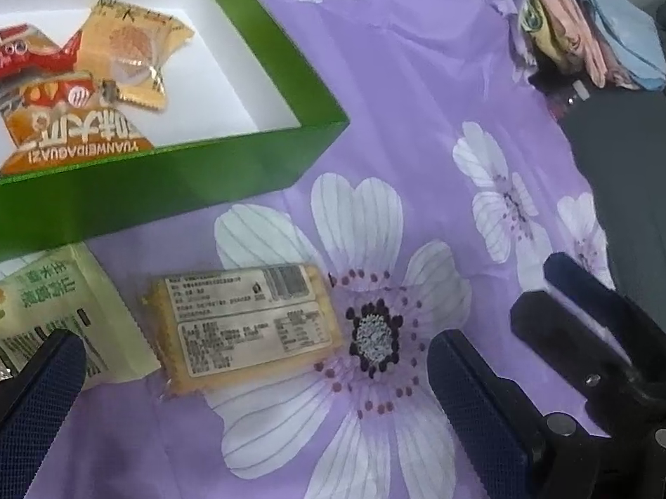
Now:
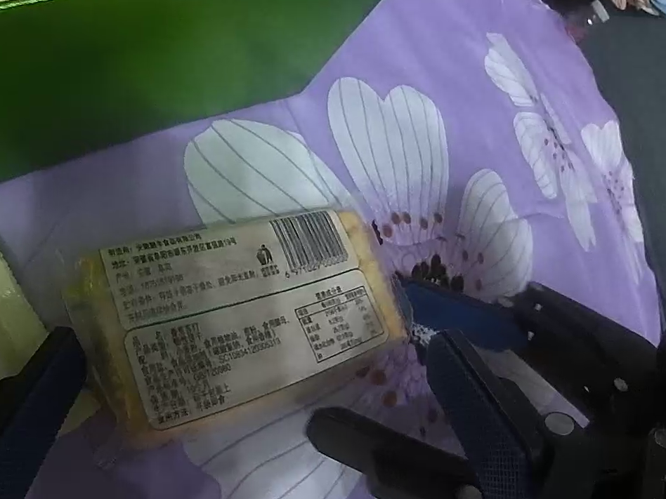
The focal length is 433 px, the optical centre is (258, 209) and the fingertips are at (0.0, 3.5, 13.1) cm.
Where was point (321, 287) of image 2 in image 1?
[290, 309]
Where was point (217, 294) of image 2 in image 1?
[228, 307]
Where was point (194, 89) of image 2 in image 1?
[224, 187]
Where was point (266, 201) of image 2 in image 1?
[263, 256]
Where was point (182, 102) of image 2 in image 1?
[215, 193]
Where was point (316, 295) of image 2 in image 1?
[287, 313]
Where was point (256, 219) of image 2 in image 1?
[254, 267]
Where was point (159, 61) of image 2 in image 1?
[207, 174]
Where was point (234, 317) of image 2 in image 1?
[238, 320]
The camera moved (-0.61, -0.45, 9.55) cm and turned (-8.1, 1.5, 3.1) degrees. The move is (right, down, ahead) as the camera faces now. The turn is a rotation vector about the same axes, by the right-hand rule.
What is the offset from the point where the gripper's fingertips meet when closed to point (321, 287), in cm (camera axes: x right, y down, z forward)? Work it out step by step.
In image 1: (290, 309)
Lens distortion: small
Corrected for the turn = (290, 309) rotated by (8.1, -1.5, -3.1) degrees = (282, 245)
Disparity in y = 245 - 287 = -42 px
Pixels from centre = 245 - 209 = 36 px
Depth = (focal length · move down - pixels from centre · move ahead) / disparity = (433 · (-0.45) - 36 · 9.55) / (-42) = (-194.85 - 343.8) / (-42) = -538.65 / (-42) = 12.8 cm
Right of the camera = (x - centre x) · depth / focal length = (321 - 258) · 12.8 / 433 = 1.9 cm
Down from the camera = (y - centre y) · depth / focal length = (287 - 209) · 12.8 / 433 = 2.3 cm
From the fingertips = (right, down, depth) - fingertips = (1.9, 2.3, 12.8) - (0.0, 3.5, 13.1) = (1.9, -1.2, -0.3) cm
Would the fingertips close on that exact spot? maybe
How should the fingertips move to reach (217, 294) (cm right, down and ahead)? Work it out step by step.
In image 1: (228, 307)
Lens distortion: small
Corrected for the turn = (228, 307) rotated by (8.1, -1.5, -3.1) degrees = (221, 246)
Disparity in y = 246 - 294 = -48 px
Pixels from centre = 246 - 209 = 37 px
Depth = (focal length · move down - pixels from centre · move ahead) / disparity = (433 · (-0.45) - 37 · 9.55) / (-48) = (-194.85 - 353.35) / (-48) = -548.2 / (-48) = 11.4 cm
Right of the camera = (x - centre x) · depth / focal length = (217 - 258) · 11.4 / 433 = -1.1 cm
Down from the camera = (y - centre y) · depth / focal length = (294 - 209) · 11.4 / 433 = 2.2 cm
From the fingertips = (right, down, depth) - fingertips = (-1.1, 2.2, 11.4) - (0.0, 3.5, 13.1) = (-1.1, -1.3, -1.7) cm
Would the fingertips close on that exact spot? maybe
